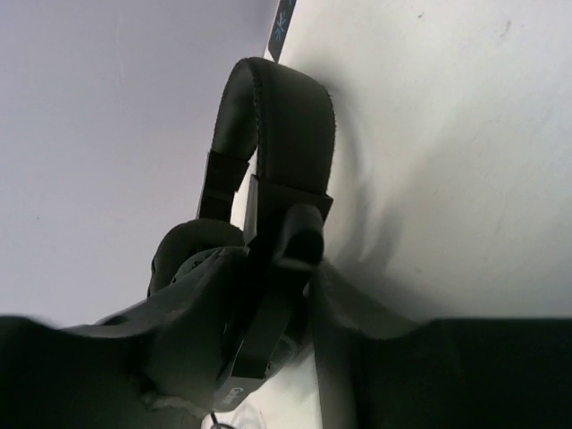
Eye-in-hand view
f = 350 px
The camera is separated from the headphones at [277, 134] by 4 inches.
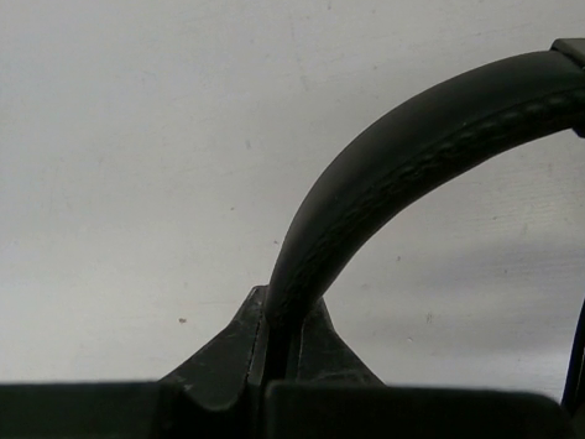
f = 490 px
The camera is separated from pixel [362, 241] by 4 inches.
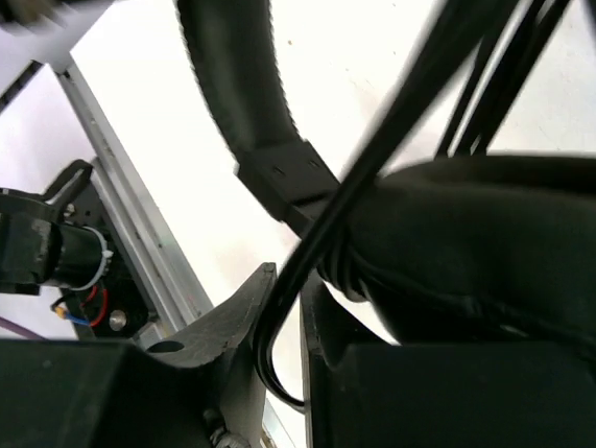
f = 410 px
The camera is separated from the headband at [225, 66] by 5 inches.
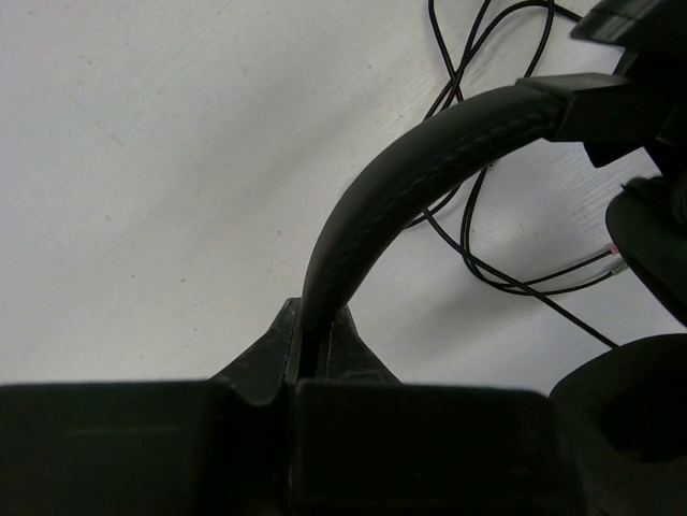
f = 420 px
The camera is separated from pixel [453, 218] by 11 inches.
